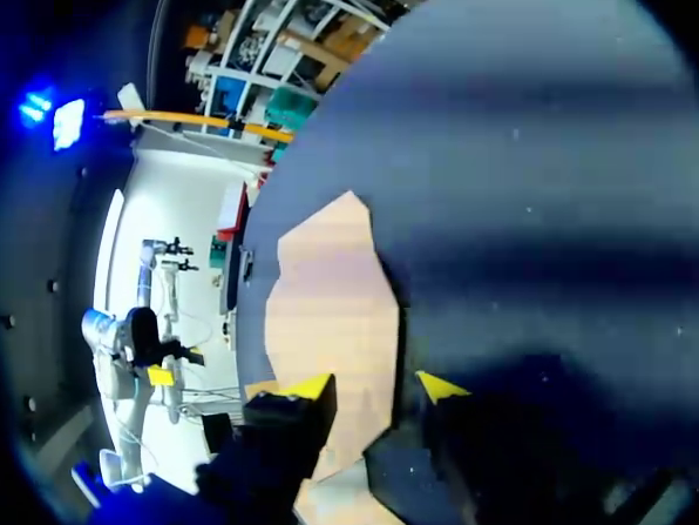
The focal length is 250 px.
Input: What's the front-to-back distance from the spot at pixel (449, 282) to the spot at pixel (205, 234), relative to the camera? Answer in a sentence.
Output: The extra depth of the spot at pixel (205, 234) over the spot at pixel (449, 282) is 2810 millimeters.
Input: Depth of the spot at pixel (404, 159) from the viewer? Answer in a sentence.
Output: The photo places the spot at pixel (404, 159) at a depth of 143 millimeters.
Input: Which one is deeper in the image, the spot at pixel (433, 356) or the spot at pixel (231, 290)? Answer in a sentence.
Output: Depth comparison of the spot at pixel (231, 290) and the spot at pixel (433, 356): the farther is the spot at pixel (231, 290).
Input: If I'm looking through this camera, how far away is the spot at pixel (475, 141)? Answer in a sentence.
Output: Seen from the camera, the spot at pixel (475, 141) lies at a depth of 99 millimeters.
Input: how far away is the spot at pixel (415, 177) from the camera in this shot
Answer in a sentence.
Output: The distance from the camera to the spot at pixel (415, 177) is 133 millimeters.
